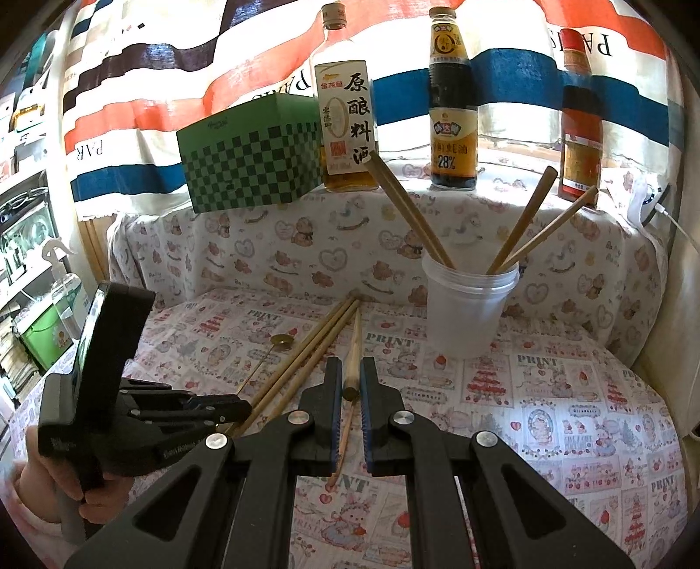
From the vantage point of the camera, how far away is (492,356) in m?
0.258

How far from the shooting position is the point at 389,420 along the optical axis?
7.8 centimetres

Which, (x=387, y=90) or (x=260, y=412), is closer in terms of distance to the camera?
(x=260, y=412)

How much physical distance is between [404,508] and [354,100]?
14.96 inches

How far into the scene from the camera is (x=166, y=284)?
493mm

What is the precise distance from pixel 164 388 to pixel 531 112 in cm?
43.5

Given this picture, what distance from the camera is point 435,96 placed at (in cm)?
23.4

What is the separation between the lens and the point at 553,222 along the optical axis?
182 mm

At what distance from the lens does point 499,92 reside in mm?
184

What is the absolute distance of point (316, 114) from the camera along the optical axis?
312mm

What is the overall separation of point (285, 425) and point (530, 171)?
0.429 m

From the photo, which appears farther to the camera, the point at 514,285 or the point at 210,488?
the point at 514,285

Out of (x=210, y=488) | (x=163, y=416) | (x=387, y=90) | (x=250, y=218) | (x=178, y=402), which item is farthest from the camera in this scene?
(x=250, y=218)

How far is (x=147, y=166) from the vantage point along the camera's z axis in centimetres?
35.4

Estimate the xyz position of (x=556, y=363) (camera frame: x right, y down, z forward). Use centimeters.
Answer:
(23.3, 7.7, 23.0)

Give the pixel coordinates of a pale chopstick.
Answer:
(353, 350)

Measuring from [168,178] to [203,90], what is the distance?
174mm

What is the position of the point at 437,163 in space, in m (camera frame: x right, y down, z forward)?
(0.104, -0.156, 0.279)
